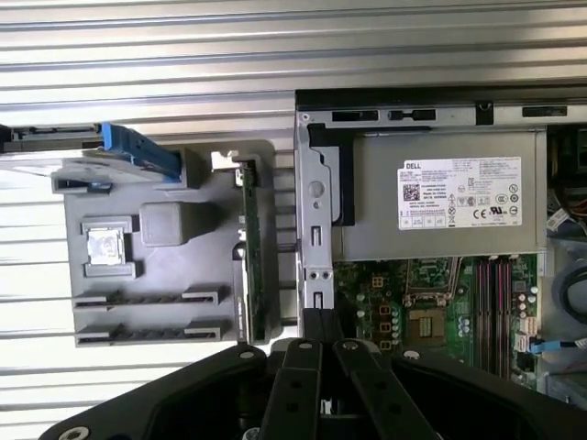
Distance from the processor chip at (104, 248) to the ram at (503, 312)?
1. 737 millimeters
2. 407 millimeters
2.

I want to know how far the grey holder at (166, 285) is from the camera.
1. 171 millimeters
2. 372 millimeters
2.

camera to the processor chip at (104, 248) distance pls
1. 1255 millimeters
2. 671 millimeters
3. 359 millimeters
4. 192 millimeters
3.

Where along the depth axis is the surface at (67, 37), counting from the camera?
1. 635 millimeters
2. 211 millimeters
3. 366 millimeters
3.

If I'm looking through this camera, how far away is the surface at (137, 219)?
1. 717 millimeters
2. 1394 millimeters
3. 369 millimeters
3.

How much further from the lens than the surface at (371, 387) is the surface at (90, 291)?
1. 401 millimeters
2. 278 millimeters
2.

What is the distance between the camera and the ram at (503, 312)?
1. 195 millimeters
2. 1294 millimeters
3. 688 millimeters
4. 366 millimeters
4.

